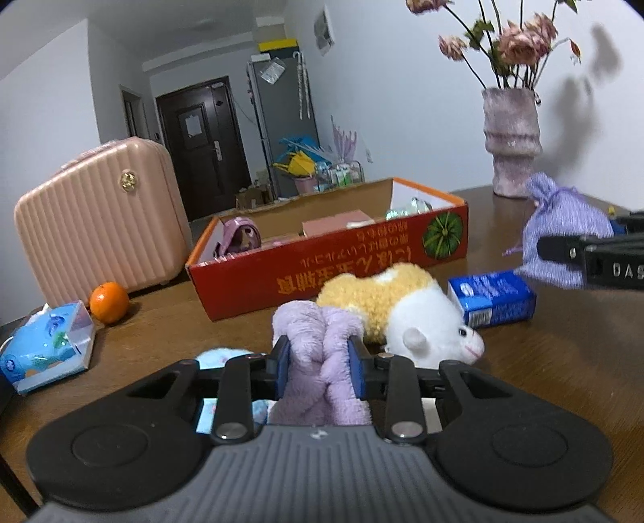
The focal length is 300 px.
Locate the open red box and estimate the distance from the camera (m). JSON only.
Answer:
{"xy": [322, 270], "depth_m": 0.320}

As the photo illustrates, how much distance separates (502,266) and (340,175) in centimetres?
168.5

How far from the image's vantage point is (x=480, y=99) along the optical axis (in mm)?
776

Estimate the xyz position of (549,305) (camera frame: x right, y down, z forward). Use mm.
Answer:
(225, 35, 232)

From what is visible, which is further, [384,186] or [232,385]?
[384,186]

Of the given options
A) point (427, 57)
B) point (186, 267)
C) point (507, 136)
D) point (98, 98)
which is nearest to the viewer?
point (186, 267)

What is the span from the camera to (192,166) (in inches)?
163.92

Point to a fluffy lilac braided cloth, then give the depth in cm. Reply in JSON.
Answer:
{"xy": [318, 322], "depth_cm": 16.1}

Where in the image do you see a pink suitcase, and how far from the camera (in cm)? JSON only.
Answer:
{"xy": [100, 217], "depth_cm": 35.9}

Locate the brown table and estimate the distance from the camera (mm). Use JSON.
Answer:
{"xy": [543, 362], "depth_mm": 177}

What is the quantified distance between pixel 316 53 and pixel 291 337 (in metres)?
2.693

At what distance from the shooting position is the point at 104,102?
1.940m

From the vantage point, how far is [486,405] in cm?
6.4

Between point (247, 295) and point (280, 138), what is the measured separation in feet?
9.092

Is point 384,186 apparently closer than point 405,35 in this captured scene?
Yes

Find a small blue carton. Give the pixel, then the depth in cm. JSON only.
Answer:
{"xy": [493, 298], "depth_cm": 22.3}

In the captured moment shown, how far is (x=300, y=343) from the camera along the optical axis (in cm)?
14.2

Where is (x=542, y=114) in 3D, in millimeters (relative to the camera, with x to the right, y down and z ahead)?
(591, -413, 557)

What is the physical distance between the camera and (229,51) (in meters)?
3.532

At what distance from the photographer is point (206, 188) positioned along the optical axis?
4364 mm

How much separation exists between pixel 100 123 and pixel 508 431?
3.011 m

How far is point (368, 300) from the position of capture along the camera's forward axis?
0.218 metres

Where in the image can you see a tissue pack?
[48, 342]
